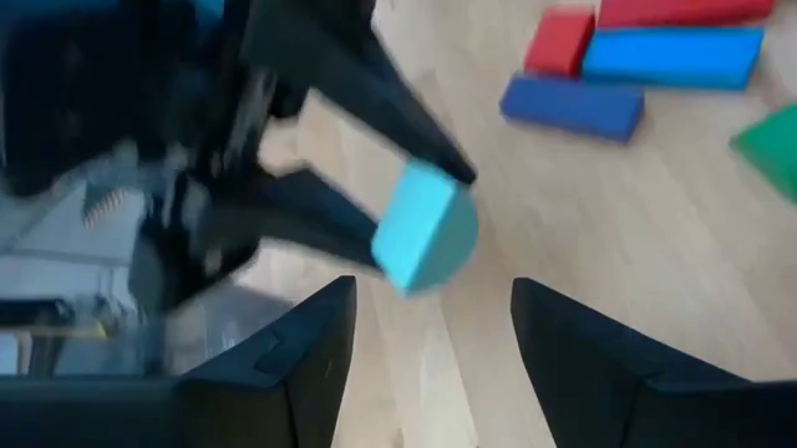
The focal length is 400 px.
open gripper how much for the blue block at (701, 57) in cm?
Answer:
~2.9 cm
How far are the green block at (765, 143) and the blue block at (701, 57) from each other in cm?
Answer:
~5.3 cm
For the red block at (565, 29) and the blue block at (701, 57), which is farther from the camera?
Answer:
The red block
